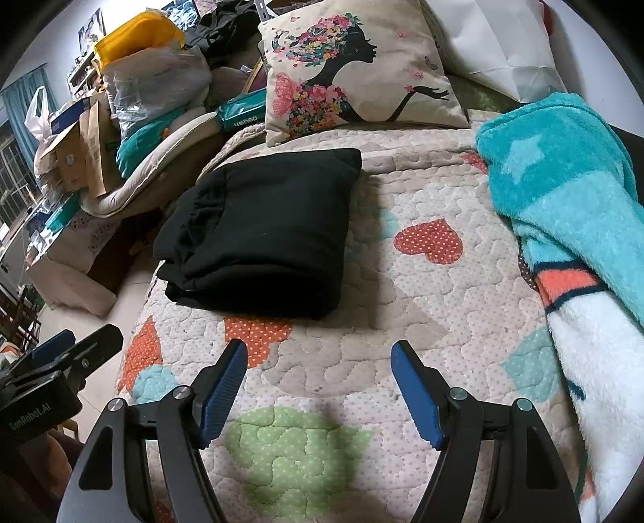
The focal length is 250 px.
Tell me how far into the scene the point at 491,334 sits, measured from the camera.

14.3cm

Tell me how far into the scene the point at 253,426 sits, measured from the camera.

14.4cm

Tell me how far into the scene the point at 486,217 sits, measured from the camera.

20.7cm

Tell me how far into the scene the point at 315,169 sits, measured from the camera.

21.4cm

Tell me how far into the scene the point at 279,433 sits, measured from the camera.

13.8cm

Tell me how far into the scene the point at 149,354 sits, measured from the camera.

20.4cm

